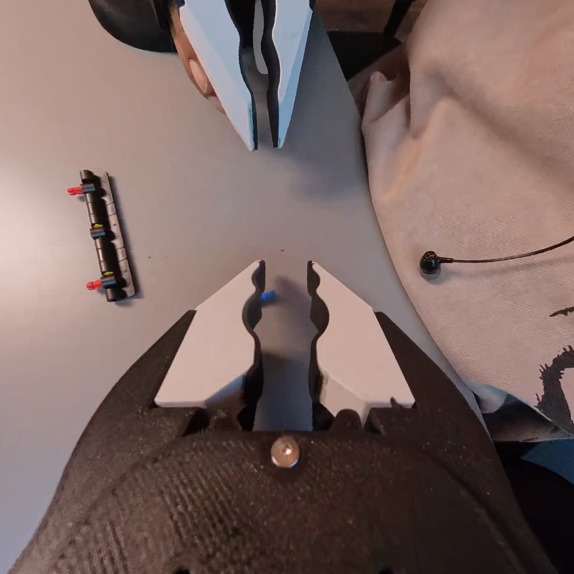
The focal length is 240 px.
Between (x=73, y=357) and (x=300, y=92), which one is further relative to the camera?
(x=300, y=92)

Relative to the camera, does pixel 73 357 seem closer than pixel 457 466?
No

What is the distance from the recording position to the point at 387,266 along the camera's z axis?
184 millimetres

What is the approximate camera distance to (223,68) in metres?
0.12

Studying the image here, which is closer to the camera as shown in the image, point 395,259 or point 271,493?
point 271,493

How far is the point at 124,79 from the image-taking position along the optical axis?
0.601ft

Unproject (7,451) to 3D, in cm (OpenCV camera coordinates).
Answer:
(-13.8, 8.1, 11.9)

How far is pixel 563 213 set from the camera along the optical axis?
0.12 meters

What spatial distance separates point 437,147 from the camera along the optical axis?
0.16 meters

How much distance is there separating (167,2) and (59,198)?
0.13 m

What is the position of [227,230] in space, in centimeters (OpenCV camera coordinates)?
(-4.2, -3.9, 16.8)

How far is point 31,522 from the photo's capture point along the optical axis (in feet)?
0.37

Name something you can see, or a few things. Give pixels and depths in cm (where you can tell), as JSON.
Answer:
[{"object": "small blue pin", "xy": [268, 296]}, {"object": "black beam assembly", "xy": [105, 236], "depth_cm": 14.9}]

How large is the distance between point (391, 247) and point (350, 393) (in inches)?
5.62

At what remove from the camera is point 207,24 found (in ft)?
0.37

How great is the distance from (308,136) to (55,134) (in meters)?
0.18

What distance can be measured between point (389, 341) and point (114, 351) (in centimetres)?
14.6

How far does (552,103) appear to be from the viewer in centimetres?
11.3
